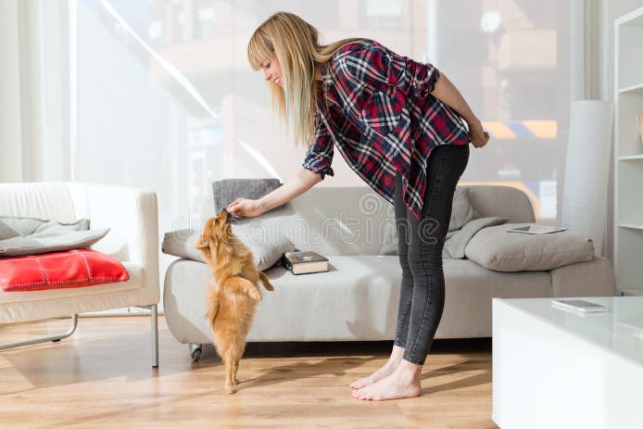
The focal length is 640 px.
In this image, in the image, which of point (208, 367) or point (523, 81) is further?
point (523, 81)

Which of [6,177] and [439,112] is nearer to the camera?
[439,112]

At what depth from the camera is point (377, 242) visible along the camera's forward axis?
3.24 metres

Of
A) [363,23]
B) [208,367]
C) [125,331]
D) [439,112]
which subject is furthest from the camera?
[363,23]

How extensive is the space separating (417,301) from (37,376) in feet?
4.94

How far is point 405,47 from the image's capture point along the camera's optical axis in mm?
3886

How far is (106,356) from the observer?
9.09 feet

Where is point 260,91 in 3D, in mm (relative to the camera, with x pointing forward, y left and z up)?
(3837, 366, 742)

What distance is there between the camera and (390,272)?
2.68m

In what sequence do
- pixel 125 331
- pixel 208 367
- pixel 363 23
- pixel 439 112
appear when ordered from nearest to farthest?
1. pixel 439 112
2. pixel 208 367
3. pixel 125 331
4. pixel 363 23

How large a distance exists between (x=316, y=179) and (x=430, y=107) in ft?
1.52

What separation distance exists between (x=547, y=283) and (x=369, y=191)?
1005 mm

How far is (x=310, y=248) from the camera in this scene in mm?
3175

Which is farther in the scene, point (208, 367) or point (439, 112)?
point (208, 367)

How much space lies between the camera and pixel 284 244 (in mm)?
2876

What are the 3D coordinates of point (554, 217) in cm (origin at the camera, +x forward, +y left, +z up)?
(396, -144, -2)

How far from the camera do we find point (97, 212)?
111 inches

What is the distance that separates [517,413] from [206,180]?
105 inches

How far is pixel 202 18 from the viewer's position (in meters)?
3.81

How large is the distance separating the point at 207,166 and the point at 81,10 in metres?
1.17

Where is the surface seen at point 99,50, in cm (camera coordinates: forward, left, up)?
(375, 131, 97)

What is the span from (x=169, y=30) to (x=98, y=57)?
1.46 feet

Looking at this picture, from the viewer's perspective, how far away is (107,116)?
3768 mm
